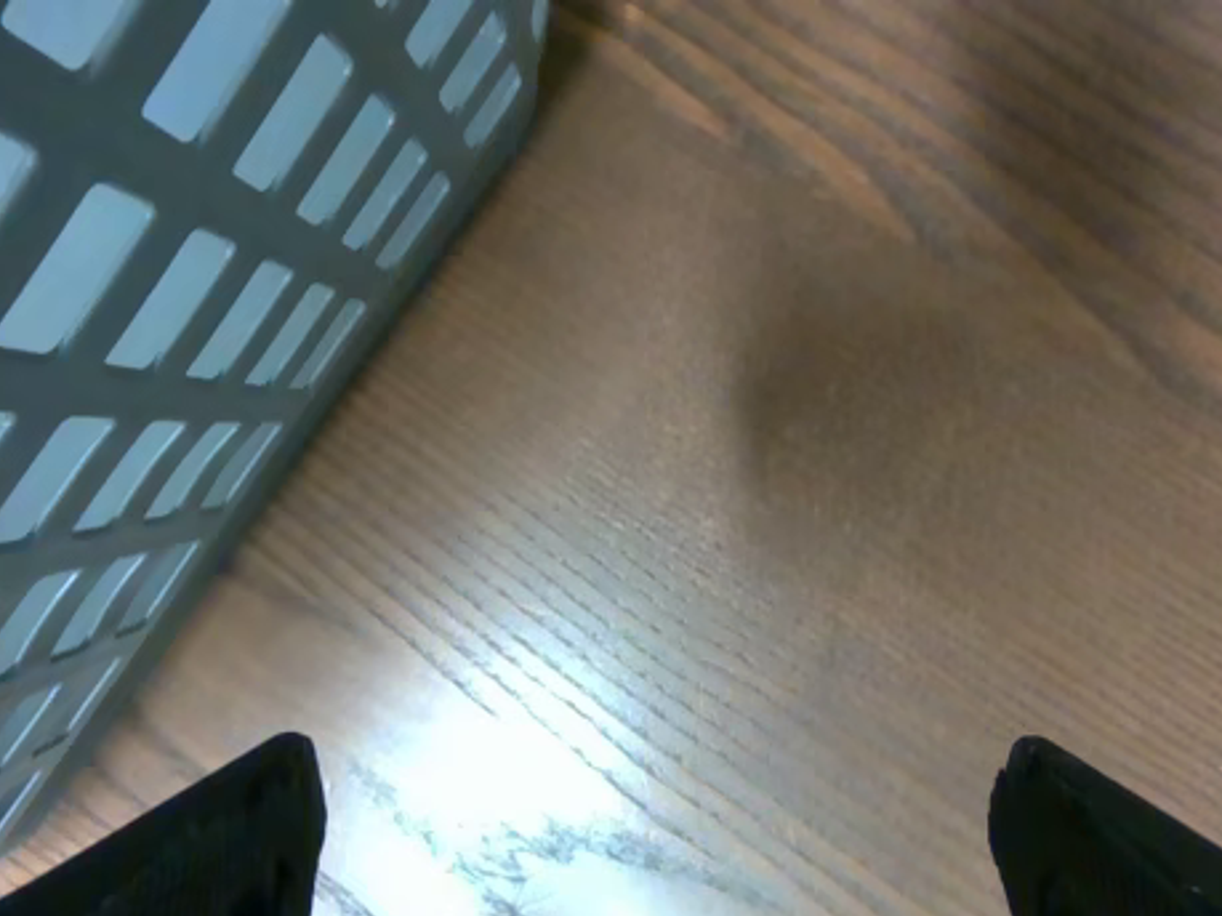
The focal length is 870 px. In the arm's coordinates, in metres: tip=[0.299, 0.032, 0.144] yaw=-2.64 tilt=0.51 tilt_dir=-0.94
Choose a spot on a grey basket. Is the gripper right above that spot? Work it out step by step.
Grey basket: pixel (139, 190)
Where the gripper would land: (682, 621)
Offset right in the image: about -0.072 m
Offset up in the image: about 0.075 m
Image right, in the arm's axes = (cos(yaw), sin(yaw)) = (cos(-2.64), sin(-2.64)) = (-0.877, -0.481)
Image up, in the arm's axes = (-sin(yaw), cos(yaw)) = (0.481, -0.877)
Move = offset right * image right + offset up * image up = -0.072 * (-0.877, -0.481) + 0.075 * (0.481, -0.877) = (0.099, -0.031) m
Target = tip + move = (0.299, 0.032) + (0.099, -0.031) = (0.398, 0.001) m
Length of the move = sqrt(0.099^2 + (-0.031)^2) = 0.104 m
Lined up (within 0.02 m)? 0.104 >= 0.02, so no
